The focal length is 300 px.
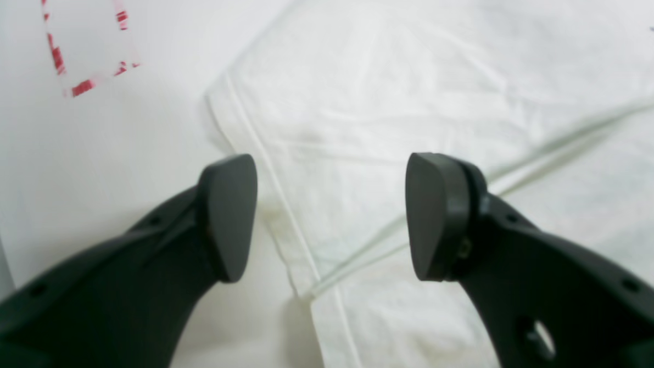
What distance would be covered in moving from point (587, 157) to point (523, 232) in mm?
137

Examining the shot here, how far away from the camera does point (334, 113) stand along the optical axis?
0.202 meters

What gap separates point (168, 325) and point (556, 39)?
21.9 centimetres

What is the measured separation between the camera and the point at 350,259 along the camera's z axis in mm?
202

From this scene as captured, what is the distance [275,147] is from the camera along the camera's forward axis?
217mm

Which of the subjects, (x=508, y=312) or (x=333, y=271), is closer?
(x=508, y=312)

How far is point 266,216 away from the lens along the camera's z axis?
221 mm

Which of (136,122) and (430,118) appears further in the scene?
(136,122)

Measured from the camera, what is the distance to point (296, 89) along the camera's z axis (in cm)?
21.0

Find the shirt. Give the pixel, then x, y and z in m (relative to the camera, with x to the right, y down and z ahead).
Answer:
(420, 100), at (0.058, -0.052, 0.183)

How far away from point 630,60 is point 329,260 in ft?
0.674

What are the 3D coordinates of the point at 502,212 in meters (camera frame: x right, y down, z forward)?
(0.046, 0.007, 0.075)

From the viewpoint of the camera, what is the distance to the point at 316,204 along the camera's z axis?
20.8cm

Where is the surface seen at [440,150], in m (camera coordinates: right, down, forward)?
(0.070, -0.020, 0.181)

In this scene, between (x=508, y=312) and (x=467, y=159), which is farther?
(x=467, y=159)

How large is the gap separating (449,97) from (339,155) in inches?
3.03

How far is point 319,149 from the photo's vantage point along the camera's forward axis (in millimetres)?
206

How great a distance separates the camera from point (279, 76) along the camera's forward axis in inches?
8.41
